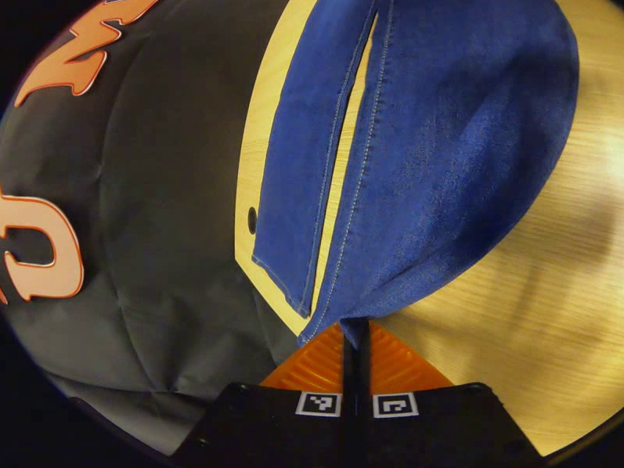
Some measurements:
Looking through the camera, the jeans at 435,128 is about 9.2 cm away.
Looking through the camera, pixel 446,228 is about 9.6 cm away.
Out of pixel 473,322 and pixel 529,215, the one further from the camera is pixel 473,322.
